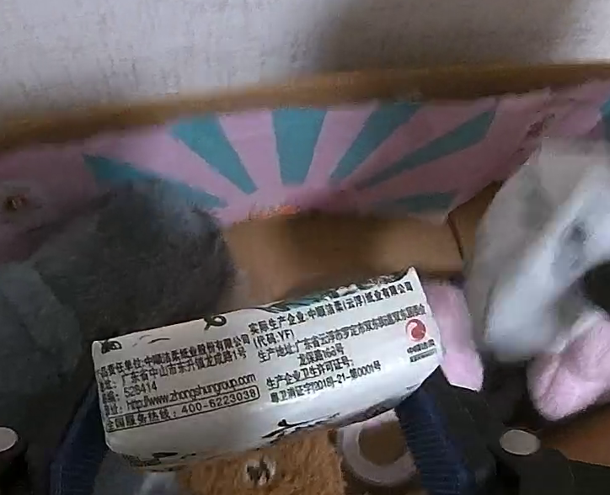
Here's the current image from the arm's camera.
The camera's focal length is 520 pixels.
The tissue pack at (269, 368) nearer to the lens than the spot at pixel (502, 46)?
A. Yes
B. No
A.
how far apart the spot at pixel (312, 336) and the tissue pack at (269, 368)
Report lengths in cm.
1.0 centimetres
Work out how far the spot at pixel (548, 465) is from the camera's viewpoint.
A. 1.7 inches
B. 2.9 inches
B.
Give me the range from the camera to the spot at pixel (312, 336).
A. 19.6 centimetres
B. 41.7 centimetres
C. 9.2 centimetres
C.
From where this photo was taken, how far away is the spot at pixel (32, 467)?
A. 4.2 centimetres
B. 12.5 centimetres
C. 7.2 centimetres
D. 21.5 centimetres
C.
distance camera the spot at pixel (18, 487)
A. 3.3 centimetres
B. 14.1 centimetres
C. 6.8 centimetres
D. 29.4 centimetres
C.
